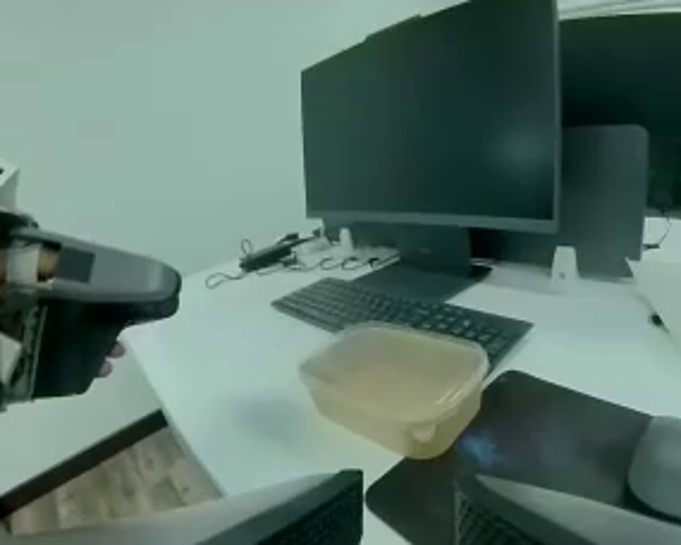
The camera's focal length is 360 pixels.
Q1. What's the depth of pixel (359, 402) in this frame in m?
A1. Along the camera's viewing axis, pixel (359, 402) is 0.268 m out.

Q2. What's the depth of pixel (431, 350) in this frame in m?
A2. Along the camera's viewing axis, pixel (431, 350) is 0.333 m out.

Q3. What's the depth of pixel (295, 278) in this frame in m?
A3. Along the camera's viewing axis, pixel (295, 278) is 0.796 m out.

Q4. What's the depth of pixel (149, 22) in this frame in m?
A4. Along the camera's viewing axis, pixel (149, 22) is 1.420 m out.

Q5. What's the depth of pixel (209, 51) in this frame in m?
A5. Along the camera's viewing axis, pixel (209, 51) is 1.596 m out.

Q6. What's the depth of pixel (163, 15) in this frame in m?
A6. Along the camera's viewing axis, pixel (163, 15) is 1.448 m out.

